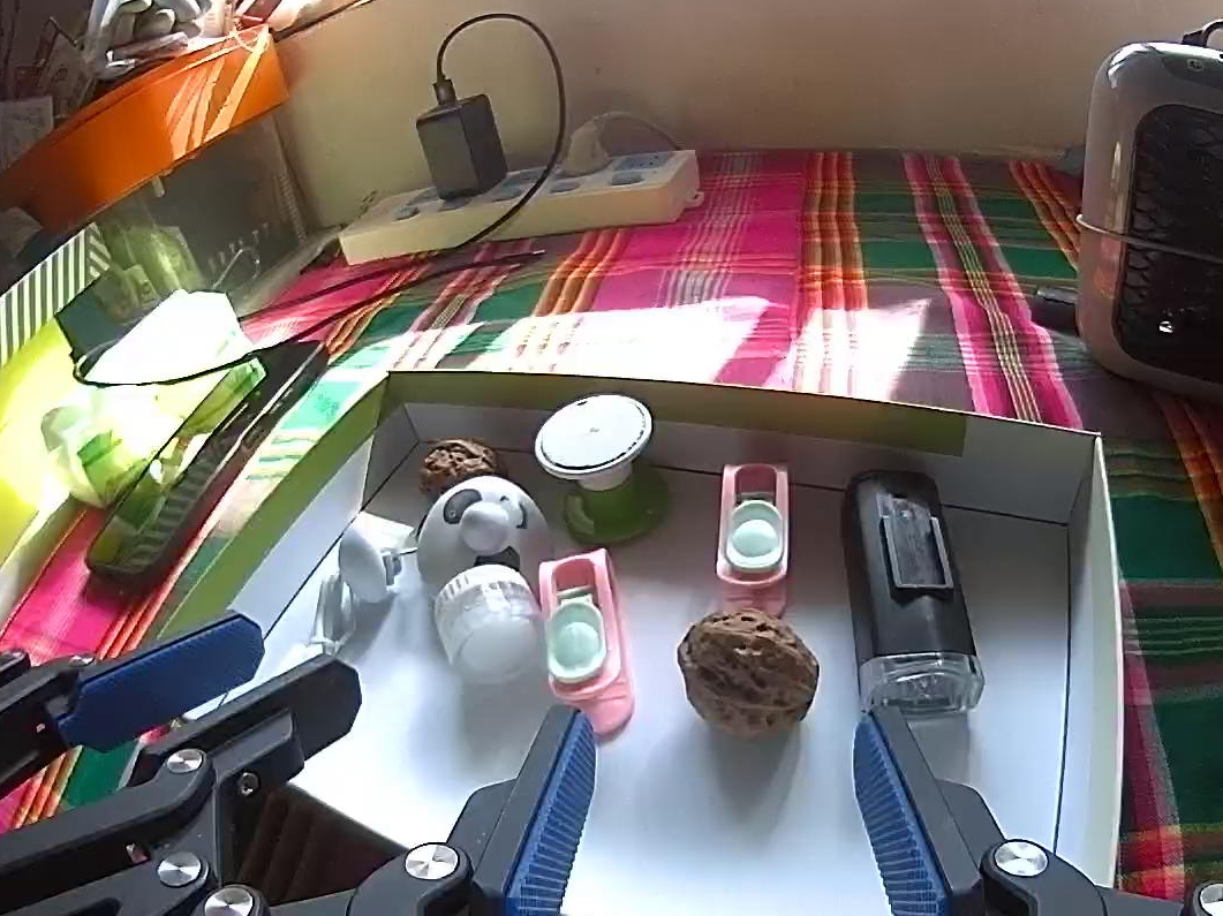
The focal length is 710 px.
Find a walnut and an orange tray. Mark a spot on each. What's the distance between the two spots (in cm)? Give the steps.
Walnut: pixel (752, 675), depth: about 14.9 cm
Orange tray: pixel (246, 67), depth: about 35.7 cm
Gap across the image: about 53.7 cm
Depth gap = 35.7 - 14.9 = 20.8 cm
Total distance = sqrt(gap across the image^2 + depth gap^2) = sqrt(53.7^2 + 20.8^2) = 57.6 cm
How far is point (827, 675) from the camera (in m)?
0.172
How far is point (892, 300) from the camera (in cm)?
29.2
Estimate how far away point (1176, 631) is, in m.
0.166
